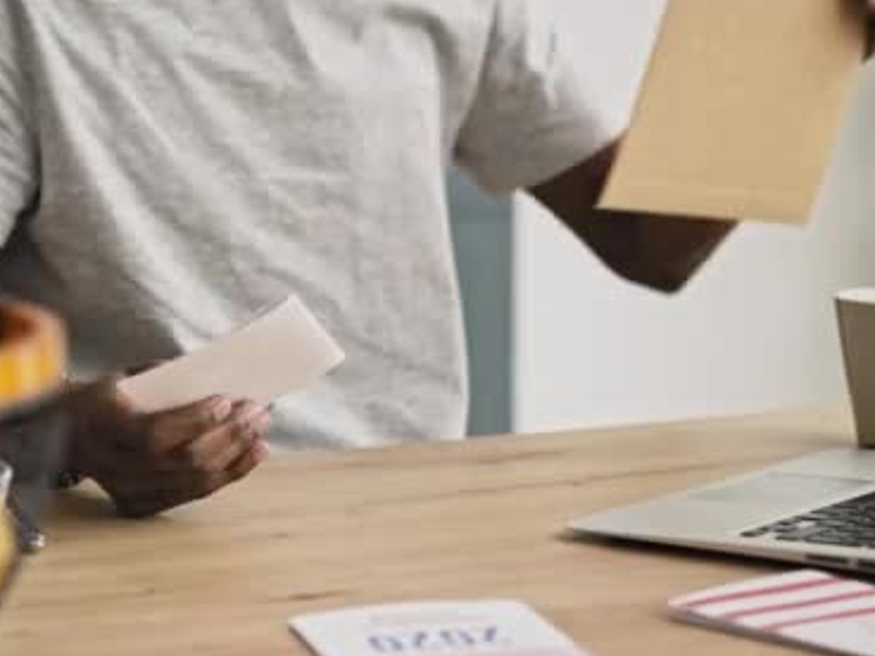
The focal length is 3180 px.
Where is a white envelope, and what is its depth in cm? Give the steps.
Position in the image: (243, 362)
Endpoints: (127, 395), (331, 338)
Size in pixels = sqrt((331 - 127)**2 + (395 - 338)**2) = 212 px
Real size ~ 10.8 cm
Depth = focal length * real size / size in pixels = 3180 * 10.8 / 212 = 162.0 cm
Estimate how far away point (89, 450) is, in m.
1.66
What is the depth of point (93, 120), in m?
1.94
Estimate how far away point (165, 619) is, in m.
1.43
